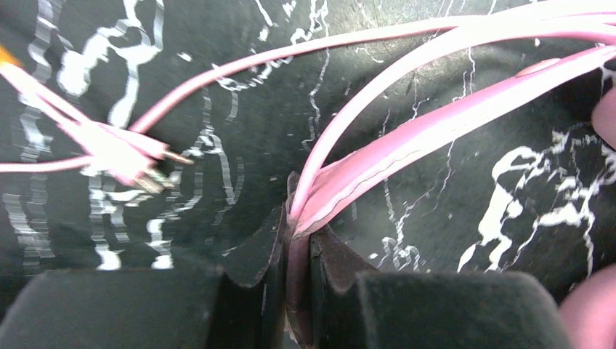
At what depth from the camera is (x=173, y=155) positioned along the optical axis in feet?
0.512

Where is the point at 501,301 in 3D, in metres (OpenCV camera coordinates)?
(0.021, 0.013, 0.032)

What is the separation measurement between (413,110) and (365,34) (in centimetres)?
4.0

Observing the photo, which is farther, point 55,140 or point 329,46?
point 55,140

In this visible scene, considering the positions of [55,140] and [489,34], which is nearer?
[489,34]

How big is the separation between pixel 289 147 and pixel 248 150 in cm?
2.1

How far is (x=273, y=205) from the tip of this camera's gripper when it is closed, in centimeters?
2.1

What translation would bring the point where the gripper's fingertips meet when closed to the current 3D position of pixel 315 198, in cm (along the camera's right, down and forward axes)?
(0.7, -1.0, -3.5)

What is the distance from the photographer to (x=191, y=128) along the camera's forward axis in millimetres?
156

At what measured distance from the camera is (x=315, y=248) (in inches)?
3.89

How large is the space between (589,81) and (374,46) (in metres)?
0.094

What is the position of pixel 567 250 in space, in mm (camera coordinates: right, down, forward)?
(136, 37, 159)

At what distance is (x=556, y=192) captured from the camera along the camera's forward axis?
0.493 ft

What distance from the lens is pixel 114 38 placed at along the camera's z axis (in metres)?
0.146

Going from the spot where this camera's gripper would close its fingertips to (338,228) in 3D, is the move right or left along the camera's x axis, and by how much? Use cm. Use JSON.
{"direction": "right", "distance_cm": 2.2}

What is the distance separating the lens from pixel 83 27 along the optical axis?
145 mm

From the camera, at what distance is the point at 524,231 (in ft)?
0.518

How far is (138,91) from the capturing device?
153 millimetres

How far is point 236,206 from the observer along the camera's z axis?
0.549ft

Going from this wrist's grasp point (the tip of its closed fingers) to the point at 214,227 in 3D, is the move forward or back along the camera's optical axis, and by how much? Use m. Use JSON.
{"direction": "forward", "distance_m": 0.023}

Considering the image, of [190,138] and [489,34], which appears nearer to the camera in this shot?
[489,34]

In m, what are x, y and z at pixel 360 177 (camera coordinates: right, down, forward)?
(0.020, 0.000, 0.107)

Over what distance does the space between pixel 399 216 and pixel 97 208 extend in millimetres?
166

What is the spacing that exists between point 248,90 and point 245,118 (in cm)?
1.4
